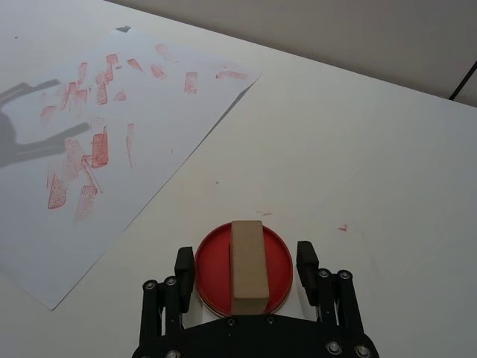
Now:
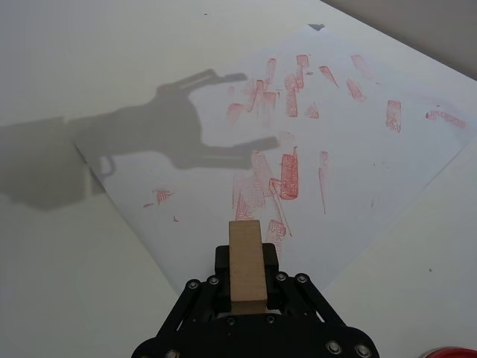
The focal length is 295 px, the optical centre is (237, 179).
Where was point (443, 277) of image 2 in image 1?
[228, 186]
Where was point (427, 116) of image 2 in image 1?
[217, 77]
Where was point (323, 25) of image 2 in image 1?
[128, 27]
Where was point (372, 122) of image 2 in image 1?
[172, 92]
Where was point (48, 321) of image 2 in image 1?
out of view
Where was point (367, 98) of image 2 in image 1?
[168, 74]
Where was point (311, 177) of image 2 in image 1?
[119, 145]
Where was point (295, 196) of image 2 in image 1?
[105, 163]
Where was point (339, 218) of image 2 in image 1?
[144, 168]
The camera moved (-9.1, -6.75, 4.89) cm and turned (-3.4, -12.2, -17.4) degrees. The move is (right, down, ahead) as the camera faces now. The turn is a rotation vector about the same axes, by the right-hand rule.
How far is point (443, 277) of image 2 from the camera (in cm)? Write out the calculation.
Same point in image 1: (228, 186)
Lens distortion: small
With the camera's turn undone = (228, 186) rotated by (3.4, 12.2, 17.4) degrees = (291, 175)
Parallax in x = 291 - 443 = -152 px
Pixels from centre = 291 - 237 = 54 px
Depth = (focal length × move right - pixels from centre × move ahead) / parallax = (295 × (-9.1) - 54 × 4.89) / (-152) = (-2684.5 - 264.06) / (-152) = -2948.56 / (-152) = 19.4 cm
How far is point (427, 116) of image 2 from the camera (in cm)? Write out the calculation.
Same point in image 1: (217, 77)
Lens distortion: small
With the camera's turn undone = (217, 77) rotated by (3.4, 12.2, 17.4) degrees = (315, 63)
Parallax in x = 315 - 427 = -112 px
Pixels from centre = 315 - 237 = 78 px
Depth = (focal length × move right - pixels from centre × move ahead) / parallax = (295 × (-9.1) - 78 × 4.89) / (-112) = (-2684.5 - 381.42) / (-112) = -3065.92 / (-112) = 27.4 cm
